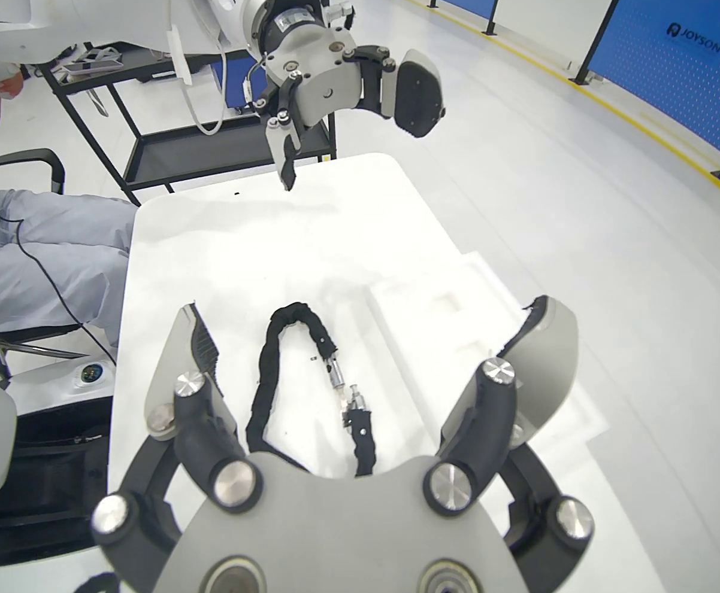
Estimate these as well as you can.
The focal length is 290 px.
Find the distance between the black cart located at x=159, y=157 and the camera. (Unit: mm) about 1055 mm
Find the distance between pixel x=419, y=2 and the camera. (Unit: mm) about 3855 mm
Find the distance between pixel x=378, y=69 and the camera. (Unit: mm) about 204 mm
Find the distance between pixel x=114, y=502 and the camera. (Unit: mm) about 62 mm
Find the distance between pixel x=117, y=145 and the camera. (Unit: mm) about 1797 mm
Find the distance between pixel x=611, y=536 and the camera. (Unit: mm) about 319 mm
